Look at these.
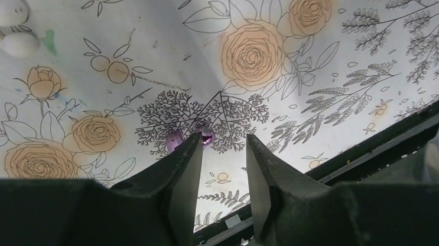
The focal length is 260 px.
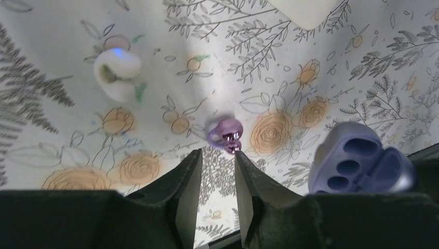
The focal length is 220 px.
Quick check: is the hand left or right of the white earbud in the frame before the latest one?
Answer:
right
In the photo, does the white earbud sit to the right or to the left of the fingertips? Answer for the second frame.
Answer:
left
